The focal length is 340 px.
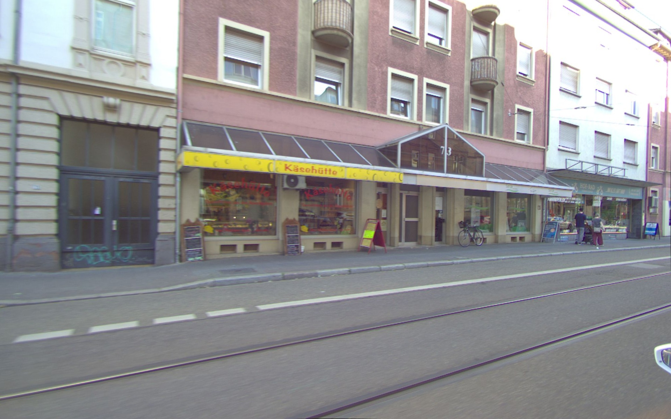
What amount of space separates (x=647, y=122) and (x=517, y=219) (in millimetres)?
16164

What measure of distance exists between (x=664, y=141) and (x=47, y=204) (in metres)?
38.3

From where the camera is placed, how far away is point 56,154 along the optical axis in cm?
815

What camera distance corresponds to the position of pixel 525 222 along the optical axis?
1875 cm

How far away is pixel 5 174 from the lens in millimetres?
7705

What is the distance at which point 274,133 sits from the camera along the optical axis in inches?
426

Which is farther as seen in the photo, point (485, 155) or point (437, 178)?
point (485, 155)

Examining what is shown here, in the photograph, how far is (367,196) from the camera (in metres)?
12.8

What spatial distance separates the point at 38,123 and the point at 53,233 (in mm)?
2459

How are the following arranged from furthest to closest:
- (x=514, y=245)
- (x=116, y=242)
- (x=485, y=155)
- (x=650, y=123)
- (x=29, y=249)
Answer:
(x=650, y=123) → (x=485, y=155) → (x=514, y=245) → (x=116, y=242) → (x=29, y=249)

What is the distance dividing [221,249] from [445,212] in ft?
31.7

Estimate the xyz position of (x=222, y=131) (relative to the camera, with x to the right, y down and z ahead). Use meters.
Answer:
(-3.26, -2.19, 9.70)

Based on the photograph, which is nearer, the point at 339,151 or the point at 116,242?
the point at 116,242

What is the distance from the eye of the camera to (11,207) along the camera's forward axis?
7.72m

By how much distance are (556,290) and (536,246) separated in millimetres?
8931

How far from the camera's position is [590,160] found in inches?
836

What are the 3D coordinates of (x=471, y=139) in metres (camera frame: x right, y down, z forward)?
(6.08, -3.17, 15.66)

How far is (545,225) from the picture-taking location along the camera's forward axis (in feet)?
59.7

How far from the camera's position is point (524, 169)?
1735 cm

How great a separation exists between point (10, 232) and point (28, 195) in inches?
33.9

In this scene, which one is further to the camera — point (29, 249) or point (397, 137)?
point (397, 137)

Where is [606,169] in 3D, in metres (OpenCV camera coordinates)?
(17.32, -2.66, 22.24)

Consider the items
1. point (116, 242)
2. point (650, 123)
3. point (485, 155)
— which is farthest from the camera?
point (650, 123)
